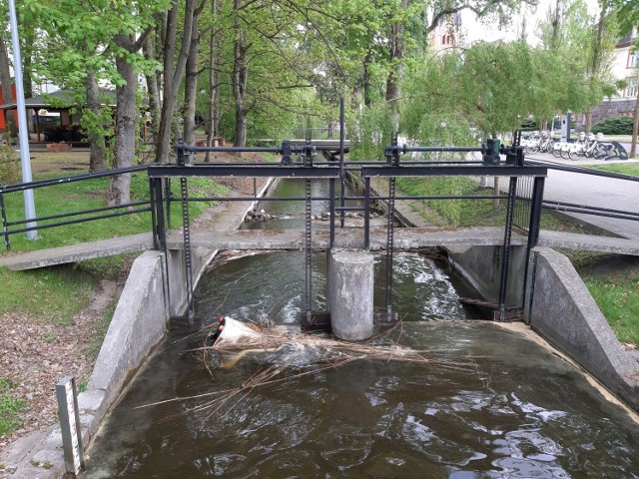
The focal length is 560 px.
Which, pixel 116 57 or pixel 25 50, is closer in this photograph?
pixel 116 57

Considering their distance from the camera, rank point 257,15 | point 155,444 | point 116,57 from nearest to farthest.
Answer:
point 155,444 → point 116,57 → point 257,15

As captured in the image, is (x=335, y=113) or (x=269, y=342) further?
(x=335, y=113)

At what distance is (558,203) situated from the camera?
9.16 metres

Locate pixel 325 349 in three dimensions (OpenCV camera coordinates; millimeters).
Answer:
(92, 1560, 7918)

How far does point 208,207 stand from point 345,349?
30.8 ft

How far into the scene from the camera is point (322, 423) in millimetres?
5984

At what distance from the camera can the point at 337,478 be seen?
16.6 ft

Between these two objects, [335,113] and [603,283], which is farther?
[335,113]

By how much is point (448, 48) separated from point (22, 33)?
10.2 meters

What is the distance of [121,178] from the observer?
1201cm

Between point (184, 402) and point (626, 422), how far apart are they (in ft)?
16.0

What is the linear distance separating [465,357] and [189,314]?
13.9 feet

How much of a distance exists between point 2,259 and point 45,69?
11.9 ft

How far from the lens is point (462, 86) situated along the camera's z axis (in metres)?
13.0

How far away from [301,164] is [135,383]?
12.6ft

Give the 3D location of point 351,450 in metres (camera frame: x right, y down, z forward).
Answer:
(0.32, 2.06, 5.47)

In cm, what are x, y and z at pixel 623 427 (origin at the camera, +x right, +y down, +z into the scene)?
(321, 199, 591)

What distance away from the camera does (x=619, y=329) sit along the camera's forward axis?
7.65 m

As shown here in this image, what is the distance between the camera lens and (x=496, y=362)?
7.50 metres

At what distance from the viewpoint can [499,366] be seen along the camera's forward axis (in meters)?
7.38

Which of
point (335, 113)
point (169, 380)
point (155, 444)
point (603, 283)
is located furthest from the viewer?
point (335, 113)

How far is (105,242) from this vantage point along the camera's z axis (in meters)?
9.05
